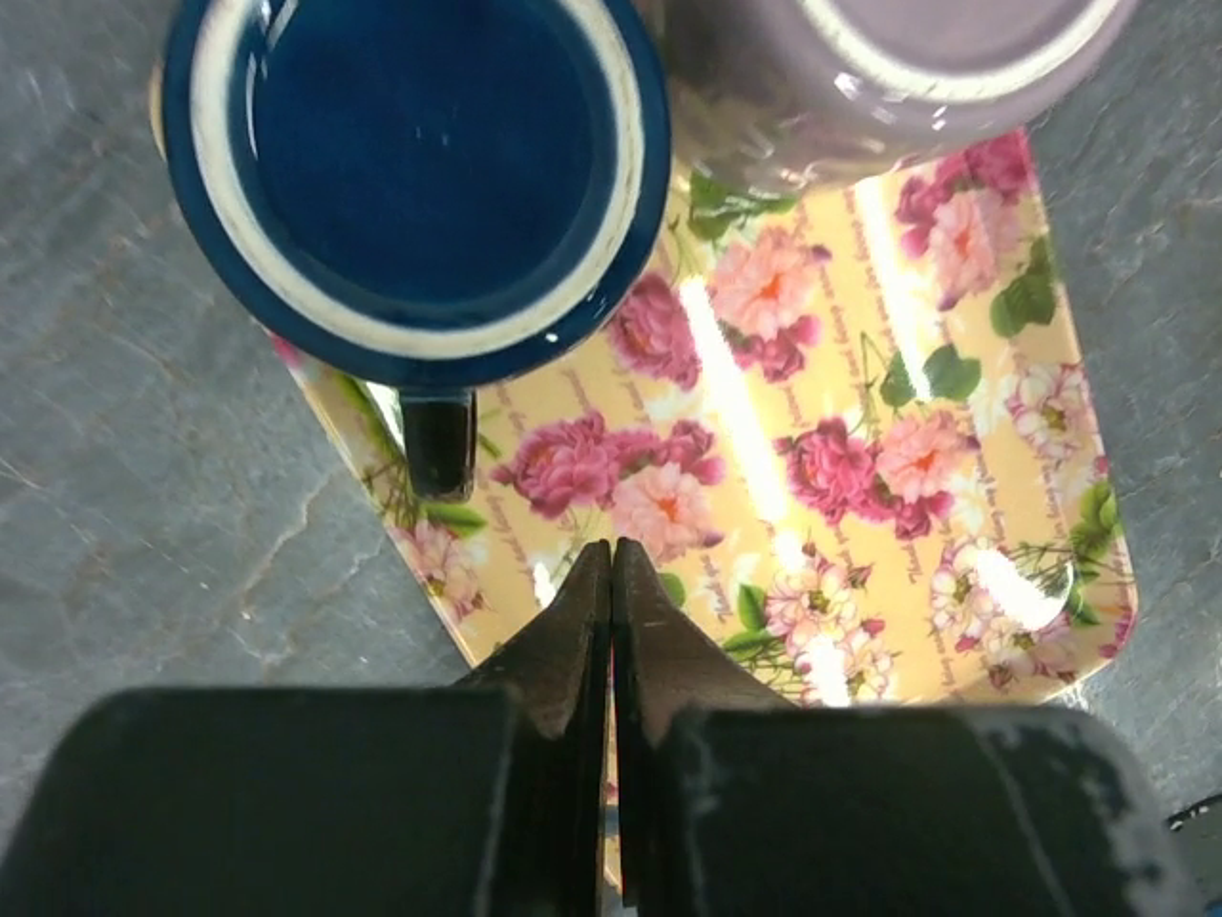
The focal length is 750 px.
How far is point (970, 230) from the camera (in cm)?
23.2
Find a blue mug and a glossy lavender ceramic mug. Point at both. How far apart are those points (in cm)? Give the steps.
Blue mug: at (422, 182), depth ≈ 11.7 cm
Glossy lavender ceramic mug: at (795, 94), depth ≈ 13.7 cm
Difference across the image ≈ 6.7 cm
Depth difference = 13.7 − 11.7 = 2.0 cm
Straight-line distance = √(difference across the image² + depth difference²) = √(6.7² + 2.0²) = 7.0 cm
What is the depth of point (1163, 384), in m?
0.265
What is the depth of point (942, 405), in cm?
24.4
